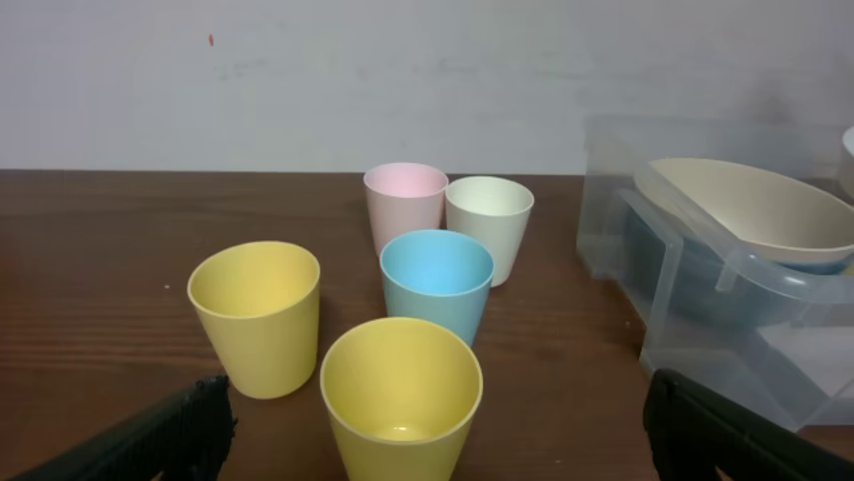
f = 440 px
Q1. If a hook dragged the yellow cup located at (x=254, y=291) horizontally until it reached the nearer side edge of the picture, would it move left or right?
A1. left

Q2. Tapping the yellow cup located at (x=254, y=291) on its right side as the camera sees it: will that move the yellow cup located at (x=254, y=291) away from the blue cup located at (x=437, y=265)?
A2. yes

